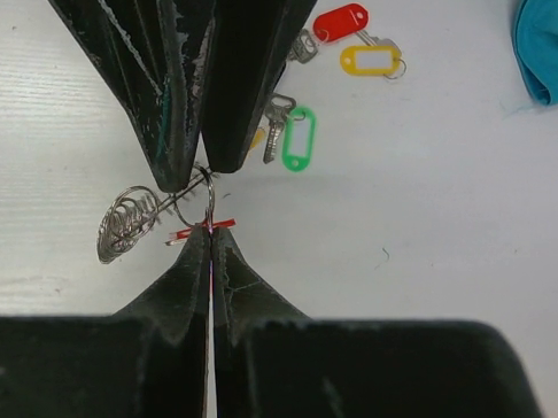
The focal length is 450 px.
1. Starting a slow downward pan at the top of the picture, which would a viewer see before the other: the red tag at (336, 23) or the green-tagged key at (301, 121)?
The red tag
2. If the picture were mirrored top-to-bottom, would the red tag at (336, 23) then sit nearer the top edge than the silver key at (280, 106)?
No
